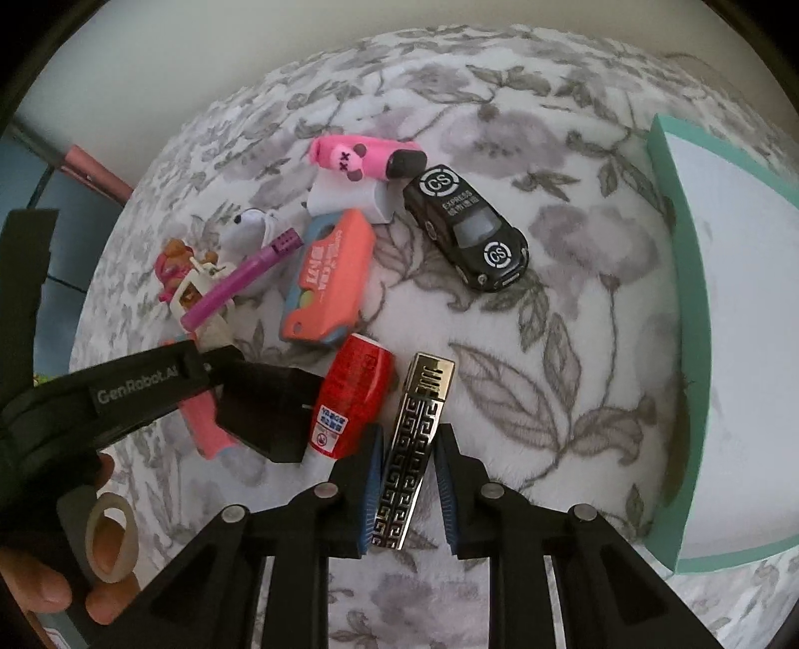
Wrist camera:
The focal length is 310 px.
Operator: Discarding the one that sits lower in the picture, which of the patterned metal lighter or the toy car is kept?
Robot: the toy car
Operator: If pixel rows were numbered from the bottom of the photo upward, which of the toy car or the patterned metal lighter would sit on a lower-numbered row?
Robot: the patterned metal lighter
